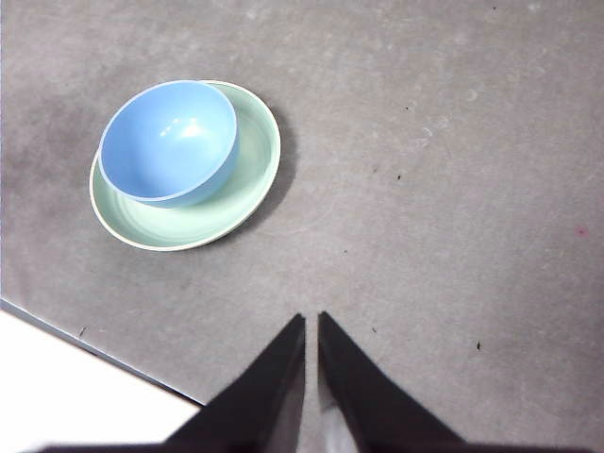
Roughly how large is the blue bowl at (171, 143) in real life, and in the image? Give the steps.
True span ≈ 13.4 cm
Edge pixels: (100, 144), (238, 144)
Span in pixels = 238 - 100 = 138 px
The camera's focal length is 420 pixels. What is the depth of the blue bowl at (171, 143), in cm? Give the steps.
Depth = focal length · true span / span in pixels = 420 · 13.4 / 138 = 40.8 cm
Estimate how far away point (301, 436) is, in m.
0.33
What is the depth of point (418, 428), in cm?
6.9
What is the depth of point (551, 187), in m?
0.38
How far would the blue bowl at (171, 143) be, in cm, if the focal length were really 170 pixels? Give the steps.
Depth = focal length · true span / span in pixels = 170 · 13.4 / 138 = 16.5 cm
